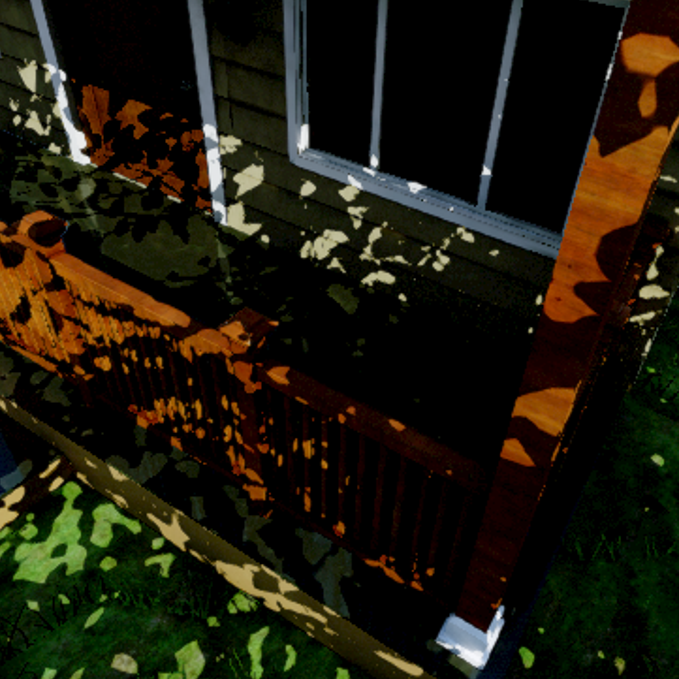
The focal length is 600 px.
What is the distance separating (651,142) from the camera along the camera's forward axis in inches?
39.1

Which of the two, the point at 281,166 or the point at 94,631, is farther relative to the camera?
the point at 281,166

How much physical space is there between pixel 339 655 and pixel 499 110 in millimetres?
2729

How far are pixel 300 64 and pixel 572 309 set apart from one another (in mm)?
2909

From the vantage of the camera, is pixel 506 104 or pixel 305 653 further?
pixel 506 104

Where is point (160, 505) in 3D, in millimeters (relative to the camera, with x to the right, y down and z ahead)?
(-804, 762, 2966)

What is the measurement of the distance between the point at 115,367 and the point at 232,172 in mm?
2036

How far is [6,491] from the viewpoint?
318 cm

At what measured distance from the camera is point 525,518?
172cm

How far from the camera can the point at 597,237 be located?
3.76ft

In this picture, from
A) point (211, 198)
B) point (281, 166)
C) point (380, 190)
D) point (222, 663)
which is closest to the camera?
point (222, 663)

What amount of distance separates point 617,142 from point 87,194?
4799mm

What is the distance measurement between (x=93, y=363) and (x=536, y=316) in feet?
7.86

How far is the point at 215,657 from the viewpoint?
108 inches

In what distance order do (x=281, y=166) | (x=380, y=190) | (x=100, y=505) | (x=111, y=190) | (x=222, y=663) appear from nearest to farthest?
1. (x=222, y=663)
2. (x=100, y=505)
3. (x=380, y=190)
4. (x=281, y=166)
5. (x=111, y=190)

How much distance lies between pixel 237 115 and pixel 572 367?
134 inches

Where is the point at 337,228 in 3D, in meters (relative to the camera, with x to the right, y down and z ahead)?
(0.01, -0.76, 4.11)

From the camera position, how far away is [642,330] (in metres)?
3.14

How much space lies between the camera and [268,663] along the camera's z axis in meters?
2.72

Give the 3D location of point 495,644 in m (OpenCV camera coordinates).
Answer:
(0.63, 1.20, 2.35)

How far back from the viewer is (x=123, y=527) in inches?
127

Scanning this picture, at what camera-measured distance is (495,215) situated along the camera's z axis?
11.0 ft

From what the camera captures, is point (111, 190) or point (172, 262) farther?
point (111, 190)
